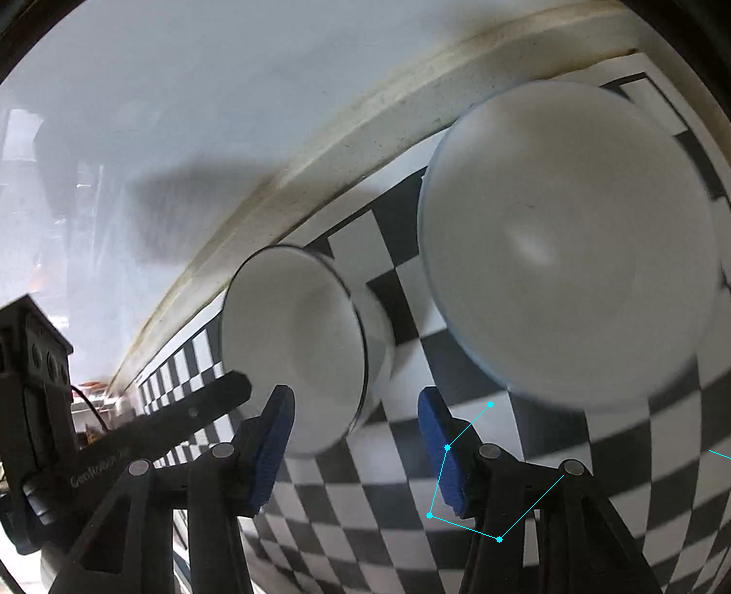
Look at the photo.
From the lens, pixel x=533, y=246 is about 12.5 centimeters away.
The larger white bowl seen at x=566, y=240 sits 11.6 centimeters from the camera.
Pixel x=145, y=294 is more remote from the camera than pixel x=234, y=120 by 11.2 centimeters.
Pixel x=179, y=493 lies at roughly 5.5 centimeters from the camera.
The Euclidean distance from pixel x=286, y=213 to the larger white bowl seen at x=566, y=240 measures 16.9 centimeters.
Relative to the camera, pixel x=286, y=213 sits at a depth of 19.2 centimeters.
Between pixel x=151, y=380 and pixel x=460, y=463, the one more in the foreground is pixel x=460, y=463.
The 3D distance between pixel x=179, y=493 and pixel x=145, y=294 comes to 23.0 centimeters.
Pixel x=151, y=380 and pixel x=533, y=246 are 55.1 centimeters apart.
